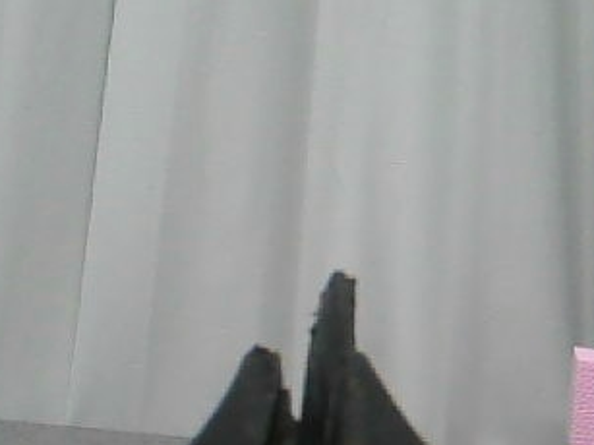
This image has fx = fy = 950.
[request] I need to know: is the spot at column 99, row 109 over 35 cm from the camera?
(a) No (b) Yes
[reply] (b) Yes
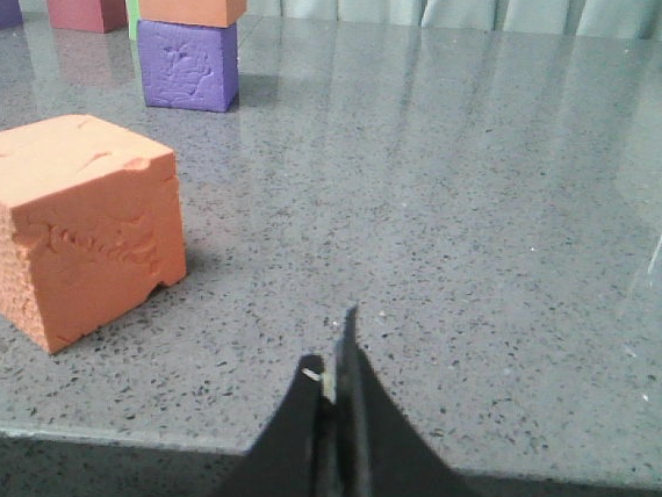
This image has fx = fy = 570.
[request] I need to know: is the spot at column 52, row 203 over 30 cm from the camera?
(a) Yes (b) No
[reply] (b) No
